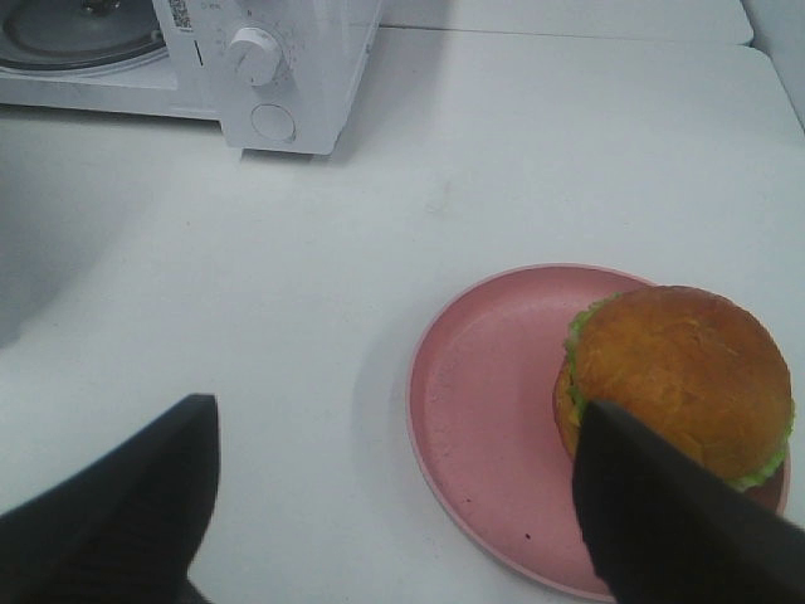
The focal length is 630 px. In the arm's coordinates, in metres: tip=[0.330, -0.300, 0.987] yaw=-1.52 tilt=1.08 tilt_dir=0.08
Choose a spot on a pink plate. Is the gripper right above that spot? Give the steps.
Pink plate: pixel (484, 391)
Where the gripper would land: below the image
Gap right in the image: about 0.040 m
Gap up in the image: about 0.152 m
Image right, in the arm's axes = (cos(yaw), sin(yaw)) = (cos(-1.52), sin(-1.52)) = (0.051, -0.999)
Image up, in the arm's axes = (-sin(yaw), cos(yaw)) = (0.999, 0.051)
Move = gap right * image right + gap up * image up = 0.040 * (0.051, -0.999) + 0.152 * (0.999, 0.051) = (0.154, -0.032) m
New position = tip + move = (0.330, -0.300) + (0.154, -0.032) = (0.484, -0.332) m
Distance to move = sqrt(0.154^2 + (-0.032)^2) = 0.157 m
Lined up (within 0.02 m)? 0.157 >= 0.02, so no
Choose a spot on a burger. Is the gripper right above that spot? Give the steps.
Burger: pixel (684, 379)
Where the gripper would land: below the image
Gap right in the image: about 0.109 m
Gap up in the image: about 0.092 m
Image right, in the arm's axes = (cos(yaw), sin(yaw)) = (cos(-1.52), sin(-1.52)) = (0.051, -0.999)
Image up, in the arm's axes = (-sin(yaw), cos(yaw)) = (0.999, 0.051)
Move = gap right * image right + gap up * image up = 0.109 * (0.051, -0.999) + 0.092 * (0.999, 0.051) = (0.097, -0.104) m
New position = tip + move = (0.330, -0.300) + (0.097, -0.104) = (0.427, -0.404) m
Distance to move = sqrt(0.097^2 + (-0.104)^2) = 0.142 m
Lined up (within 0.02 m)? 0.142 >= 0.02, so no
